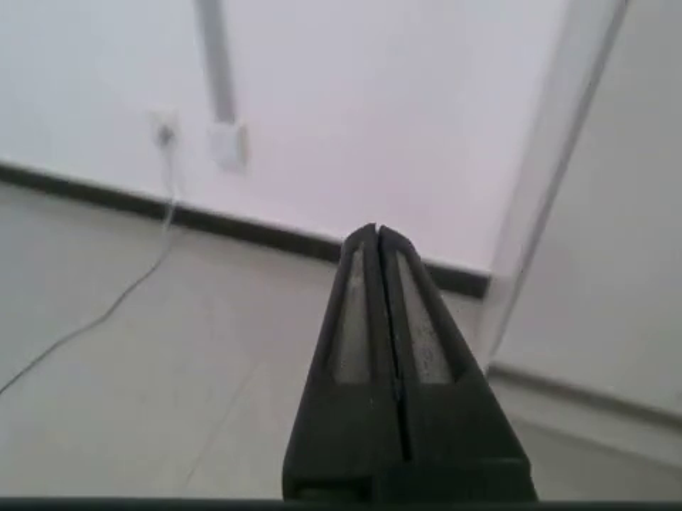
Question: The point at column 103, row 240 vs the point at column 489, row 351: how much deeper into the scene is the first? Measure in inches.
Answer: by 14 inches

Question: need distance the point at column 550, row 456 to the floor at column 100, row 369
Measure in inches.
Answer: roughly 28 inches

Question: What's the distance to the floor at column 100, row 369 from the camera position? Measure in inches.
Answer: The camera is 30 inches from the floor at column 100, row 369.

